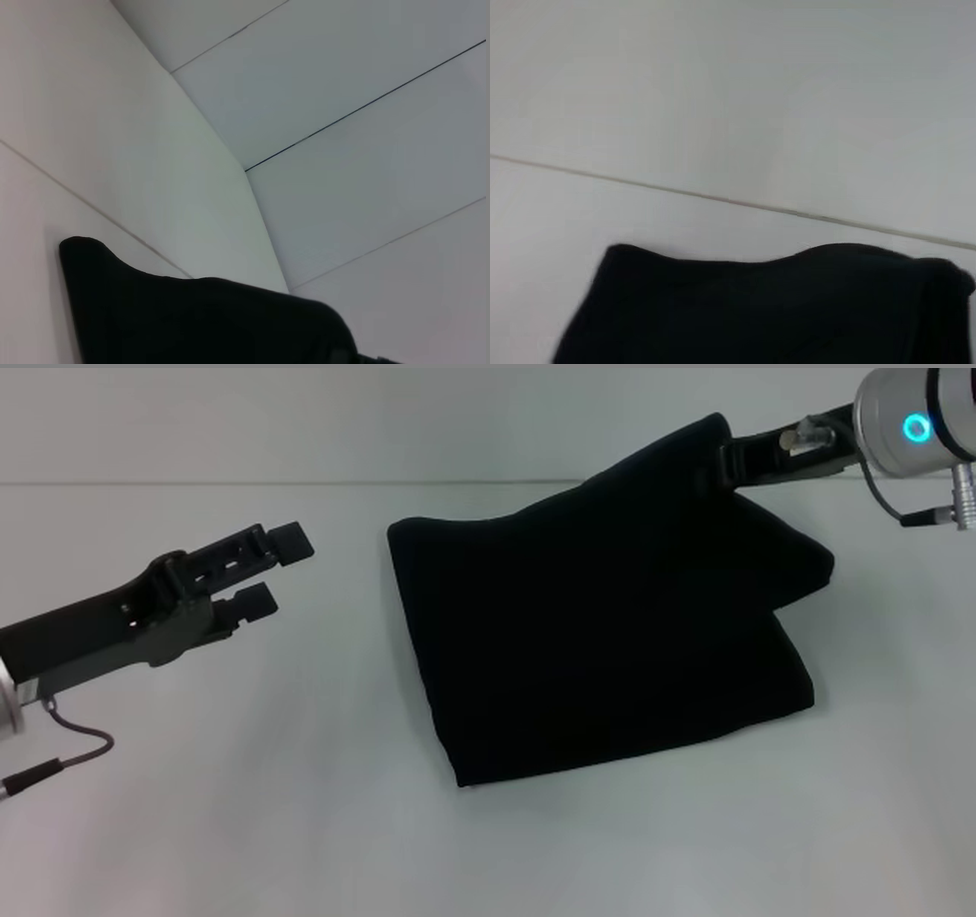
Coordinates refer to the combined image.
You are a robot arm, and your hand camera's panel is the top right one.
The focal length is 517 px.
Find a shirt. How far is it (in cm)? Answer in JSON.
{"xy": [771, 307], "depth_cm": 34.1}
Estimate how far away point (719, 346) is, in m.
0.334
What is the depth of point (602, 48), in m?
0.617
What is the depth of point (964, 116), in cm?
42.1
